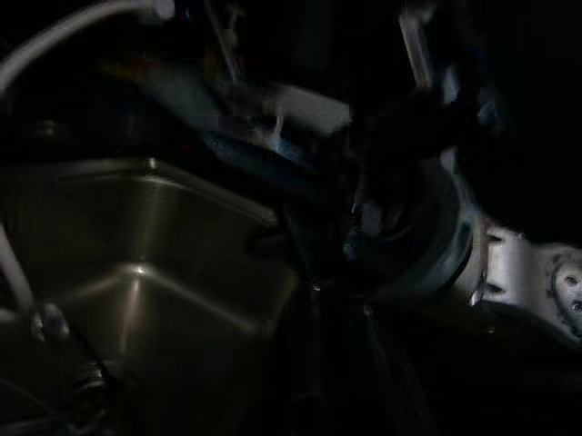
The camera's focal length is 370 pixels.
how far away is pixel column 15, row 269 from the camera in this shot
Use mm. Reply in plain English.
The distance from the camera to pixel column 15, row 269 is 295 mm.
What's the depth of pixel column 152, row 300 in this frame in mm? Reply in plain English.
Relative to the camera, pixel column 152, row 300 sits at a depth of 602 mm.
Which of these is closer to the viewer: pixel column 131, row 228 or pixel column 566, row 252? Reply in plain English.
Of pixel column 131, row 228 and pixel column 566, row 252, the shallower in depth is pixel column 566, row 252.
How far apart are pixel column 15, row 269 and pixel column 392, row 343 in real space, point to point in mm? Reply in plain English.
Between pixel column 15, row 269 and pixel column 392, row 343, the distance is 330 mm.
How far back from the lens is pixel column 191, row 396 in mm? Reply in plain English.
The camera's distance to pixel column 191, row 396 comes out to 482 mm.
